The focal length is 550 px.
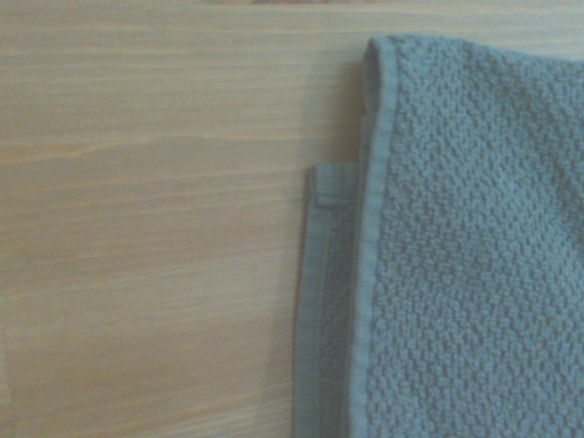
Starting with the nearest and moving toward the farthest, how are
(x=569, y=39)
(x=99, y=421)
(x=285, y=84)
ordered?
(x=99, y=421)
(x=285, y=84)
(x=569, y=39)

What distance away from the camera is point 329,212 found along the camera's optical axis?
0.649ft

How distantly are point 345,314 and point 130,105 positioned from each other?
10.3cm

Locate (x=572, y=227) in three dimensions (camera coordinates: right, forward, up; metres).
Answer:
(0.106, 0.209, -0.001)

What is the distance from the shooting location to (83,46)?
7.33 inches

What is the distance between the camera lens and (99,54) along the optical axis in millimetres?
188

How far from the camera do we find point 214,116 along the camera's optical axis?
196 millimetres

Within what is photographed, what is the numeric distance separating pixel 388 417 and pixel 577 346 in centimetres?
7.5

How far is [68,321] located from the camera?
0.174 m

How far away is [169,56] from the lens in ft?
0.638

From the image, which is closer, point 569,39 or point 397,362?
point 397,362

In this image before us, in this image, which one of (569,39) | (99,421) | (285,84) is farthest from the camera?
(569,39)

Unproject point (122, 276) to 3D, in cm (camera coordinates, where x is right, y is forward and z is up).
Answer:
(-5.4, 18.0, -1.7)

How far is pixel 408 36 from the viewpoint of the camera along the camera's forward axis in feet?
0.660

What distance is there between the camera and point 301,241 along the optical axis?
0.199 metres

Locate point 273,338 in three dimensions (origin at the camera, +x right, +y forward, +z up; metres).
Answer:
(-0.006, 0.191, -0.039)

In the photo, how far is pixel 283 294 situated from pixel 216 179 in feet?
0.154

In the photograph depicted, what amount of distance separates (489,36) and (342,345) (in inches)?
5.68

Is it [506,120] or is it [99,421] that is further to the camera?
[506,120]

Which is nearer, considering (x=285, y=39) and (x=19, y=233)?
(x=19, y=233)

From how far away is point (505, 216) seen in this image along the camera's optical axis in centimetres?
19.8

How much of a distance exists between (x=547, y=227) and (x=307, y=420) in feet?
0.365

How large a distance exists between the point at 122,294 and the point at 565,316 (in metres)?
0.153
